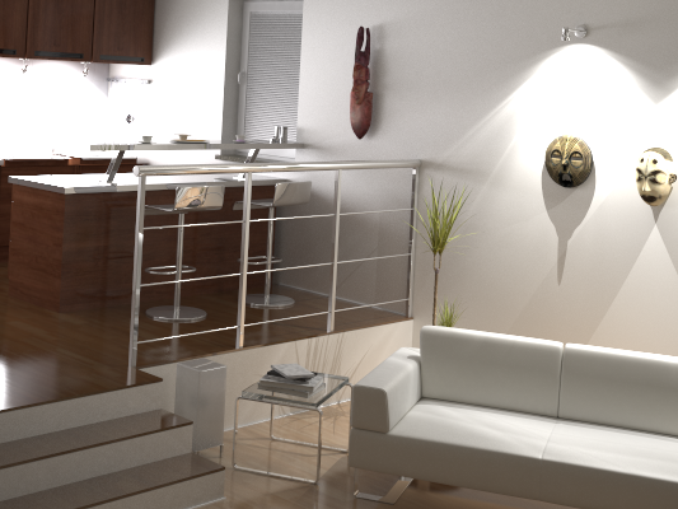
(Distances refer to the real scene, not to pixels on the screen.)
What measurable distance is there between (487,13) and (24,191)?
3.22 metres

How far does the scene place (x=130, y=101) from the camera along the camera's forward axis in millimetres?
9491

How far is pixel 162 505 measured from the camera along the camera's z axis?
5.22 m

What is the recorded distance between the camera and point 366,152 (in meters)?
7.76

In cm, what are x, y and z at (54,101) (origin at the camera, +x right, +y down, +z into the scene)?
(-245, -130, 940)

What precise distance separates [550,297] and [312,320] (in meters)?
1.51

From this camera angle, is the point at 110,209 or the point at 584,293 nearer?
the point at 584,293

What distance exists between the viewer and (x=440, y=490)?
19.1 ft

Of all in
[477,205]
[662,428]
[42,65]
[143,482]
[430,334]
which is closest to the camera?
[143,482]

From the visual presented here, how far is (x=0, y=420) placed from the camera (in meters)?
5.10

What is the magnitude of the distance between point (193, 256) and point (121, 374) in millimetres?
2099

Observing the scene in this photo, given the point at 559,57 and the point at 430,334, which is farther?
the point at 559,57

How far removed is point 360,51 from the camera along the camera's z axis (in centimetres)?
761

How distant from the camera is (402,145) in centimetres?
754

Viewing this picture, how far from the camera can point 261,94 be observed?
865 centimetres

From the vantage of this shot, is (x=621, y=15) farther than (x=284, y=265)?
No

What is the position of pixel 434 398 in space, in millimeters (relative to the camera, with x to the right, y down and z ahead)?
(486, 724, 5960)

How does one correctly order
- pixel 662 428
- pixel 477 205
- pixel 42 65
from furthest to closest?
1. pixel 42 65
2. pixel 477 205
3. pixel 662 428

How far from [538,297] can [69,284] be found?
114 inches

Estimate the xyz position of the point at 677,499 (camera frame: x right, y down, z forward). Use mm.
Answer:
(1425, 1011, 5021)

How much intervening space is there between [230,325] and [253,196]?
1380 millimetres

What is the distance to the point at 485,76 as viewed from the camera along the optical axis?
23.1 feet

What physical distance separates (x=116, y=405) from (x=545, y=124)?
303 cm
